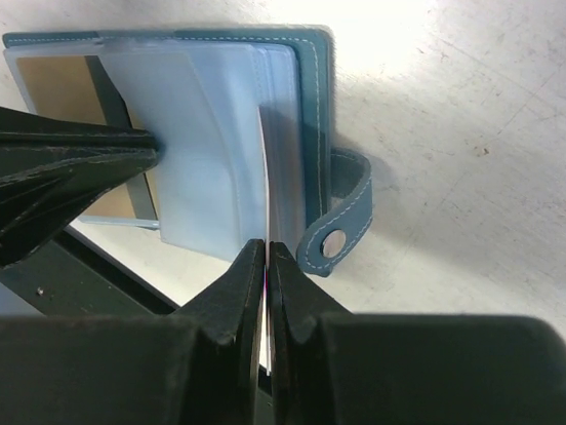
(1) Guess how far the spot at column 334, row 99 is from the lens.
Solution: Roughly 13.6 cm.
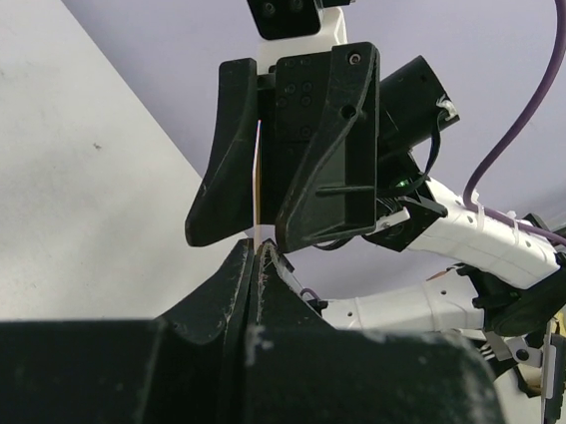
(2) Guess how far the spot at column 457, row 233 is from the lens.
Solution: Roughly 37.7 cm.
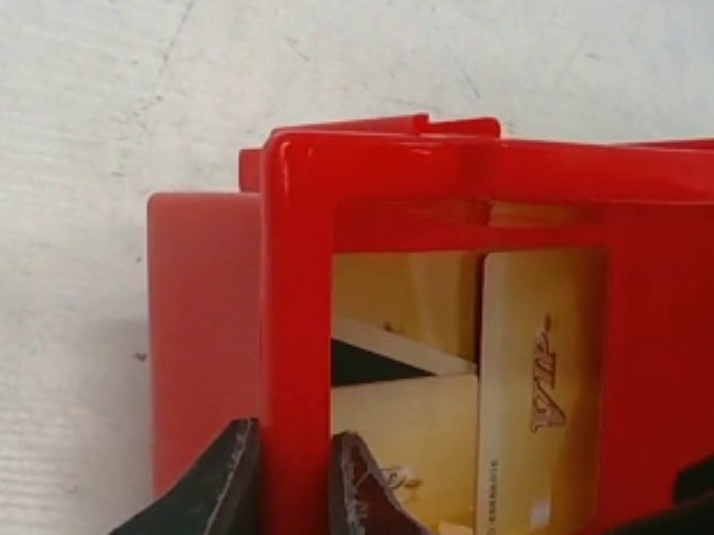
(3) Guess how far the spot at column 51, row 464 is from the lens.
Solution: Roughly 22.4 cm.
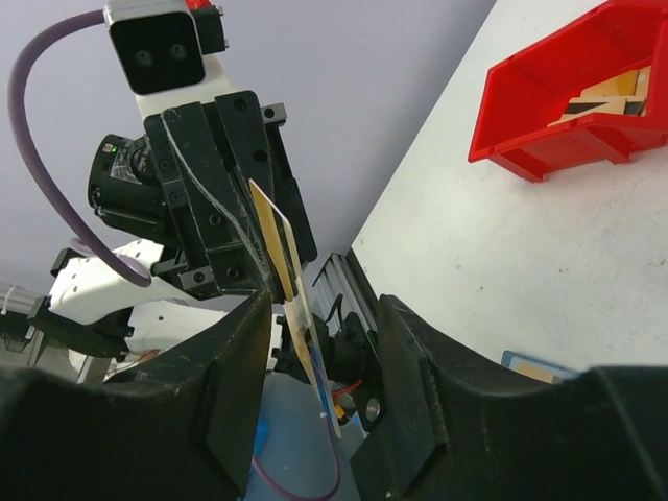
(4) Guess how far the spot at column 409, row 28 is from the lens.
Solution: Roughly 69.7 cm.
